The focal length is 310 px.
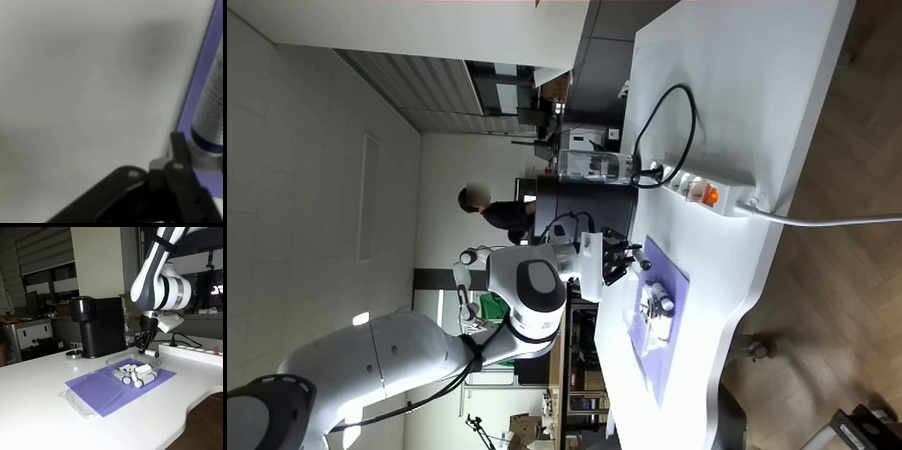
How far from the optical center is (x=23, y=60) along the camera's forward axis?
0.213 m

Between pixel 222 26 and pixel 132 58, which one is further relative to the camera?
pixel 132 58

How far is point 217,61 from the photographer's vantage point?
4.98 inches

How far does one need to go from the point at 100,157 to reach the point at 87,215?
0.163 meters

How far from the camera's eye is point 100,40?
0.195 metres

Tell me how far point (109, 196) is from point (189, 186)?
0.090 ft

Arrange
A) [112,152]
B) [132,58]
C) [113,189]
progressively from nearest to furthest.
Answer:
[113,189]
[132,58]
[112,152]

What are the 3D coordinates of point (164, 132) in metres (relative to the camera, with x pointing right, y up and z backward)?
(0.040, -0.016, -0.231)

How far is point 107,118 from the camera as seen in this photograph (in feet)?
0.759

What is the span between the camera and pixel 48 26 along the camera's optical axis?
0.195m

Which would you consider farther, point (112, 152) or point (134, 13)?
point (112, 152)

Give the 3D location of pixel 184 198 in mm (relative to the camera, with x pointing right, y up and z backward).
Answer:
(23, -27, -95)

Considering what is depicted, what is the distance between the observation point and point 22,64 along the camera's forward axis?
0.215 meters

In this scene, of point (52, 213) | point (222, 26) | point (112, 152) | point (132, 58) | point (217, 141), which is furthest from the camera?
point (52, 213)

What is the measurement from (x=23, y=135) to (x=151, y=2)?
14.7 centimetres

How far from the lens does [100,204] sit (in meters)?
0.101

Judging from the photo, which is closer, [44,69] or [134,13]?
[134,13]

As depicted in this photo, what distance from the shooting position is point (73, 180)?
0.282 metres

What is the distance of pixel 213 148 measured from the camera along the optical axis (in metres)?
0.144

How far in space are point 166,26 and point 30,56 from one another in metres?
0.090

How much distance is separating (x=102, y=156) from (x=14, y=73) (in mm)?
93

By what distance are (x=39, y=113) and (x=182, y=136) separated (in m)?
0.123

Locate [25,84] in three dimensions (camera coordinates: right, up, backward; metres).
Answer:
(-0.059, 0.019, -0.225)
